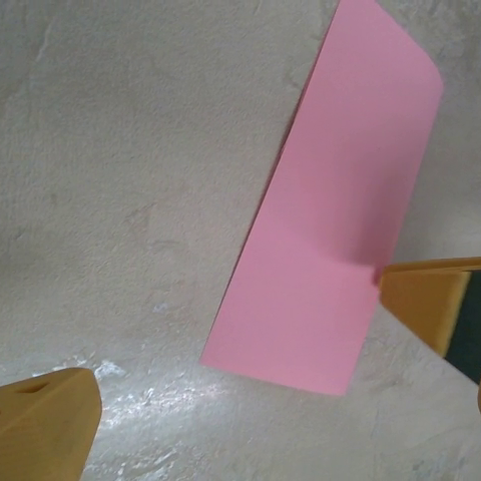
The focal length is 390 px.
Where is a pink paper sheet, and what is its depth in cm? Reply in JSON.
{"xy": [293, 320], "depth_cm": 19.6}
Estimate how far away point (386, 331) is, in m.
0.252
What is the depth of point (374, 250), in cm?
23.3
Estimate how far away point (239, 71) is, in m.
0.159
